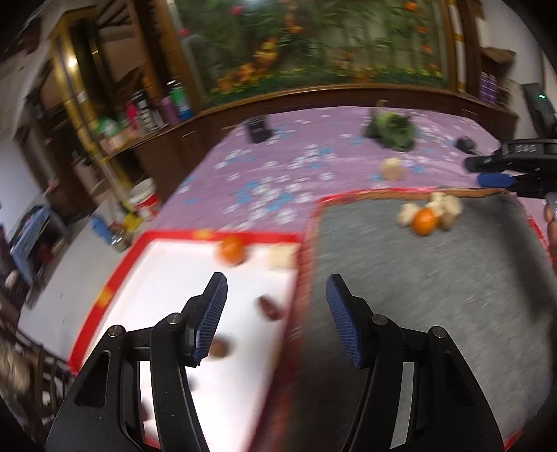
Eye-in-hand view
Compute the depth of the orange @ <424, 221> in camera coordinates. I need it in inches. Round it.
About 8 inches.

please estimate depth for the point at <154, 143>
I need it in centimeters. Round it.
Around 132 centimeters.

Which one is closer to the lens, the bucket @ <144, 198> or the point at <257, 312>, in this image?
Looks like the point at <257, 312>.

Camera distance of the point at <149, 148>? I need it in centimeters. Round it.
The point at <149, 148> sits about 135 centimeters away.

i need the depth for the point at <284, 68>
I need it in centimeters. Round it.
Roughly 109 centimeters from the viewpoint.

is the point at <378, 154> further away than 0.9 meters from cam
No.

